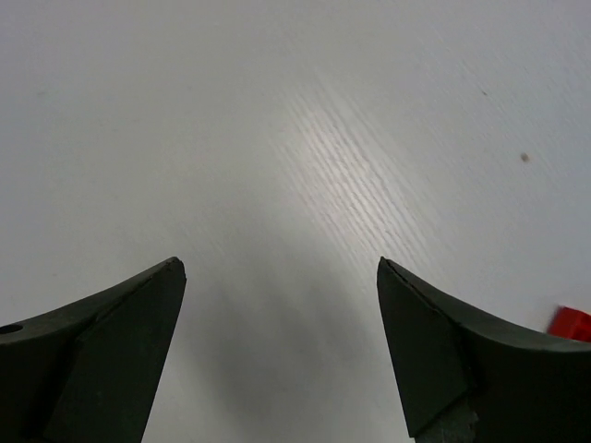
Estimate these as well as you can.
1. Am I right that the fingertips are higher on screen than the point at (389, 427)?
Yes
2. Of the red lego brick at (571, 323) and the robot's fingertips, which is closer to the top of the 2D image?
The robot's fingertips
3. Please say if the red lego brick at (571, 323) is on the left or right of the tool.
Right
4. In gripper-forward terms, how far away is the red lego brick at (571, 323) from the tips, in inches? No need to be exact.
About 1 inch
